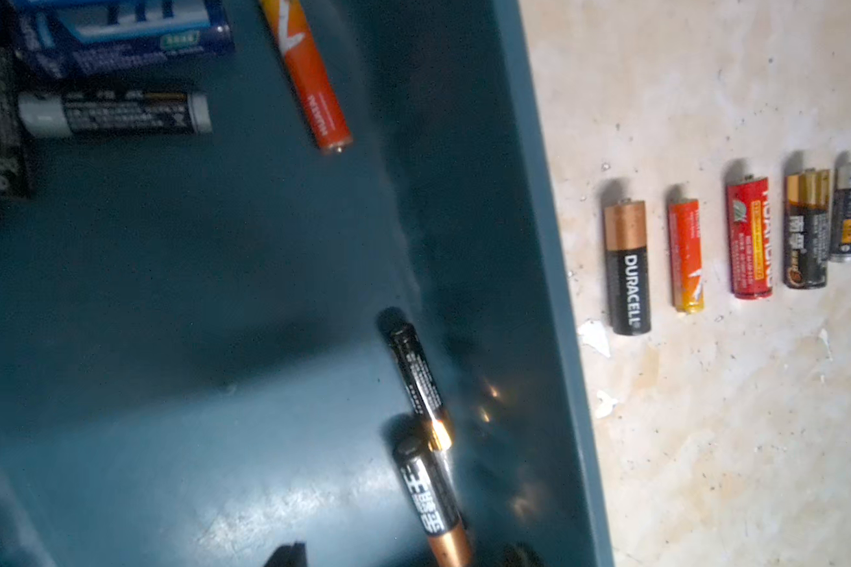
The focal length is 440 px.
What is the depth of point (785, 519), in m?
0.23
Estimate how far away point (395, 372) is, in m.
0.15
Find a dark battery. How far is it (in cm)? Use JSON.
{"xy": [402, 337], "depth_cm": 14.6}
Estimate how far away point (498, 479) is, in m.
0.15
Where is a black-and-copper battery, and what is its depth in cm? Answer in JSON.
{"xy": [424, 477], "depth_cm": 15.2}
